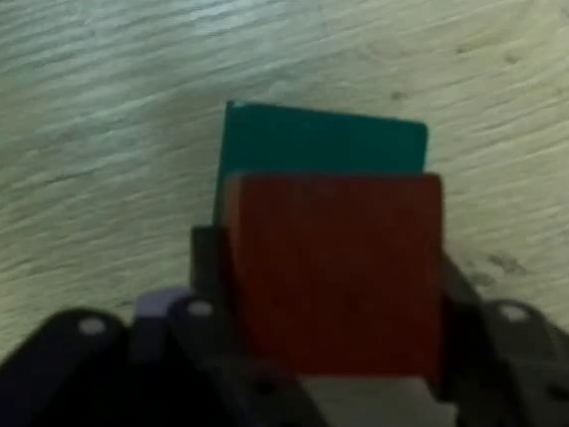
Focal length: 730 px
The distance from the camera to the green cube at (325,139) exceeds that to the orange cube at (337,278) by 2 in.
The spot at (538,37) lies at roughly 9 in from the camera.
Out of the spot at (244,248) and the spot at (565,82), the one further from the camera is the spot at (565,82).
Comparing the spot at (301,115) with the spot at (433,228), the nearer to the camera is the spot at (433,228).
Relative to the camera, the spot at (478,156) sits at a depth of 9 in.
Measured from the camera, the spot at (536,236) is 9 in away.
